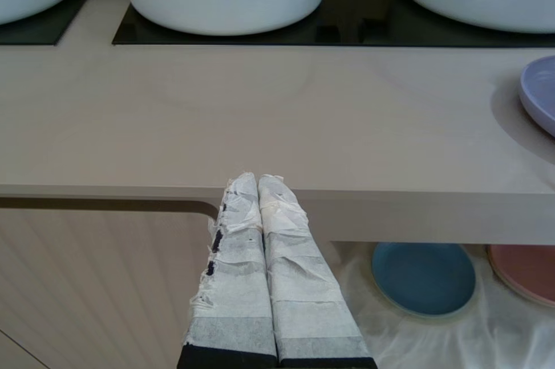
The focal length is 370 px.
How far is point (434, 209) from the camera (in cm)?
34.6
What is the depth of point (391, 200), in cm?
33.8
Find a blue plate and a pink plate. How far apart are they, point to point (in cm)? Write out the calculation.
Blue plate: at (422, 279), depth ≈ 71.8 cm
Pink plate: at (539, 274), depth ≈ 70.9 cm
Difference in the image plane ≈ 22.1 cm
Depth difference = 71.8 − 70.9 = 0.9 cm
Total distance = √(difference in the image plane² + depth difference²) = √(22.1² + 0.9²) = 22.1 cm
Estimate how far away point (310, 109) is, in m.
0.410
